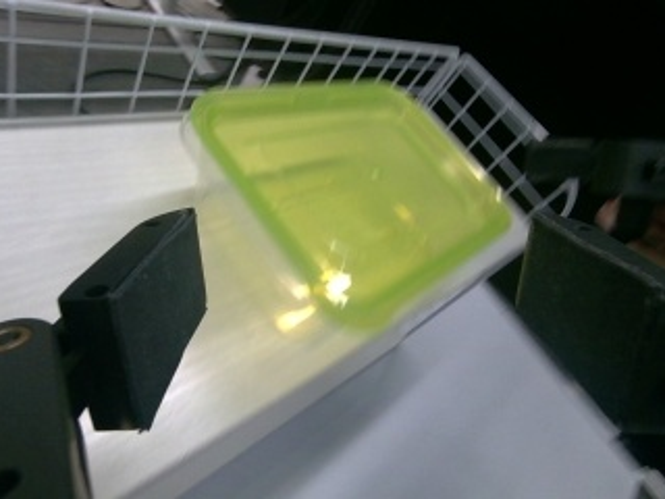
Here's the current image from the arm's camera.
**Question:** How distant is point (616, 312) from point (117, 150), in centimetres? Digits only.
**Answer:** 47

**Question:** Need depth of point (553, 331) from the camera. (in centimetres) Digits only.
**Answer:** 10

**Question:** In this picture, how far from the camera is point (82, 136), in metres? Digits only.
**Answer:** 0.44

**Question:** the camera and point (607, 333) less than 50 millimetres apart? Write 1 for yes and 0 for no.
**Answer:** 0

